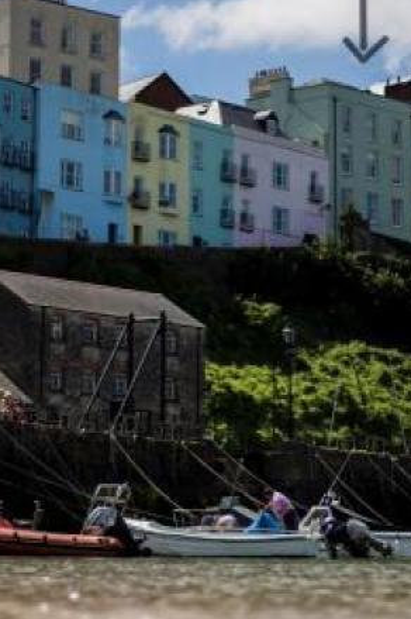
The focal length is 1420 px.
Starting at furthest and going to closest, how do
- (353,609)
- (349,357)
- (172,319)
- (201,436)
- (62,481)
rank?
(349,357), (172,319), (201,436), (62,481), (353,609)

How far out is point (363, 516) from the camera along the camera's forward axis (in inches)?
2141

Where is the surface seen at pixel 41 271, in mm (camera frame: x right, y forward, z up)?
(-8295, 71860, 1923)

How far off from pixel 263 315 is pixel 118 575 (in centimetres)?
5280

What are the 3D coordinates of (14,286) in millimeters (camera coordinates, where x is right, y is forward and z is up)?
(-8013, 59640, 947)

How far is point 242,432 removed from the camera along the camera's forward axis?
63.9 metres

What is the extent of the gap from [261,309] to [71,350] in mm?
20921

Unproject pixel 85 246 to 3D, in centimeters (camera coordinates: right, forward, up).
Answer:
(-629, 7438, 331)

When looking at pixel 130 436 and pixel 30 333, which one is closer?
pixel 130 436

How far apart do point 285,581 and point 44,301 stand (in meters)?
35.9

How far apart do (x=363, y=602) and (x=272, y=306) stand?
60.7 m

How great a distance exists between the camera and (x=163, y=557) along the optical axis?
36.1 metres

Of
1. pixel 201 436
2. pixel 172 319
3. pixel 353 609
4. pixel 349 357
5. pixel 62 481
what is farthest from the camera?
pixel 349 357

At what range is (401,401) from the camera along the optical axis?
73.1 m

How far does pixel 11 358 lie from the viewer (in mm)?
59065

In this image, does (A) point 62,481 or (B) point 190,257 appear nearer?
(A) point 62,481

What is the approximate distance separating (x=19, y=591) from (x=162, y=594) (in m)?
2.02

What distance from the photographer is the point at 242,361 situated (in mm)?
72998

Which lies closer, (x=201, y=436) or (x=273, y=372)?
(x=201, y=436)

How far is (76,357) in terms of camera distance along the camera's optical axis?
2352 inches

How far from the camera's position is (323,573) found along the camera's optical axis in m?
28.8

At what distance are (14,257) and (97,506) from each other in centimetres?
3280

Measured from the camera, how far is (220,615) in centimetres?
1558
